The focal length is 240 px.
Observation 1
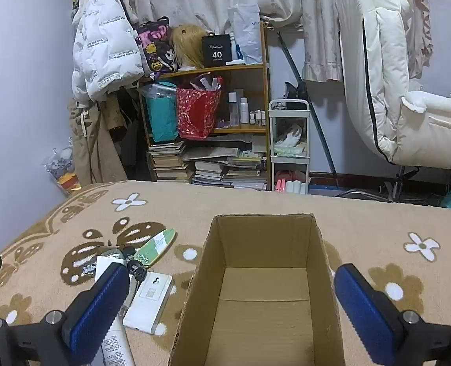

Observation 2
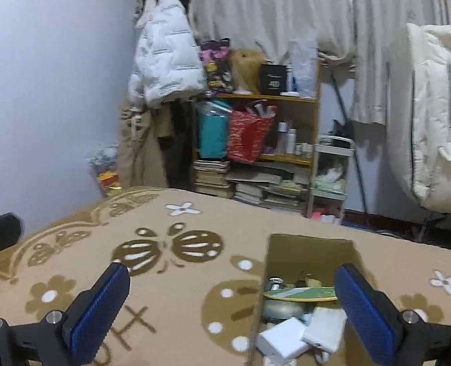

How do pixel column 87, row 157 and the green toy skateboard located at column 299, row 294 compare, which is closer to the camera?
The green toy skateboard located at column 299, row 294.
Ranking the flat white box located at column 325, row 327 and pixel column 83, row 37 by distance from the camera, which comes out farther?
Pixel column 83, row 37.
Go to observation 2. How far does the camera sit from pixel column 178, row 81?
Approximately 1024 millimetres.
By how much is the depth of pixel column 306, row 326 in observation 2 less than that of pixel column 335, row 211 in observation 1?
245 millimetres.
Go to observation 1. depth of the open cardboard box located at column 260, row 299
Approximately 328 millimetres.
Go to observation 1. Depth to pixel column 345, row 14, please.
Approximately 741 millimetres.
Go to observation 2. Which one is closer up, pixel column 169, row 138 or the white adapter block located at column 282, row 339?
The white adapter block located at column 282, row 339.
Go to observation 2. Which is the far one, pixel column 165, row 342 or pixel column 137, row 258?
Pixel column 137, row 258.
